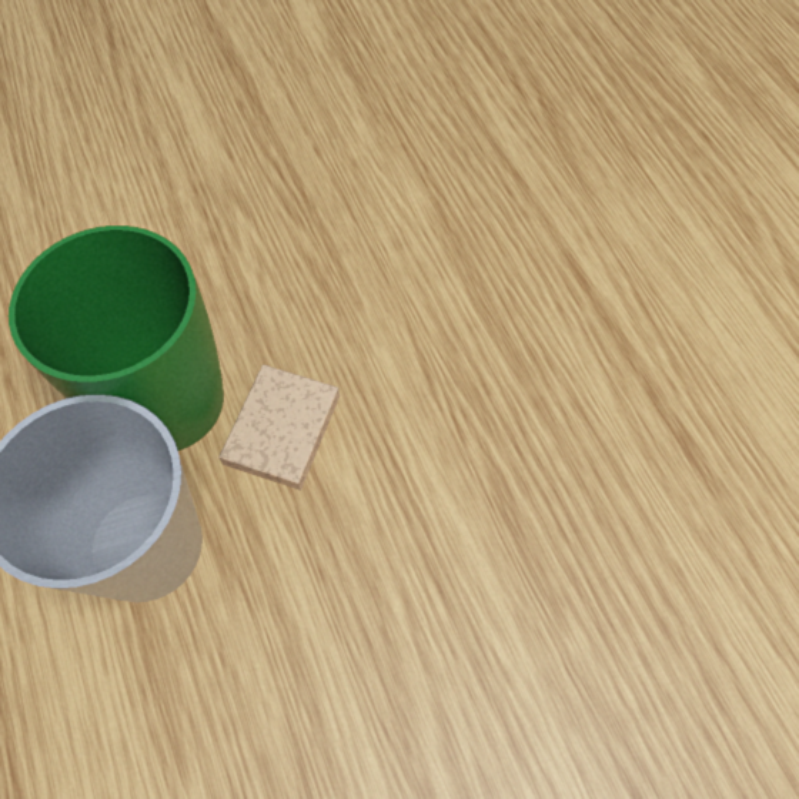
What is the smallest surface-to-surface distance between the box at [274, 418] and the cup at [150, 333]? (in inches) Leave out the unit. 0.5
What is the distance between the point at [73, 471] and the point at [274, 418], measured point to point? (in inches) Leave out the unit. 4.0
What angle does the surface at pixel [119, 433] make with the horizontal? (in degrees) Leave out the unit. 82
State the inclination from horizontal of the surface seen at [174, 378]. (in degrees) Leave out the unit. 88
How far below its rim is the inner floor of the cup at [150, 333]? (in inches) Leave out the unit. 3.9
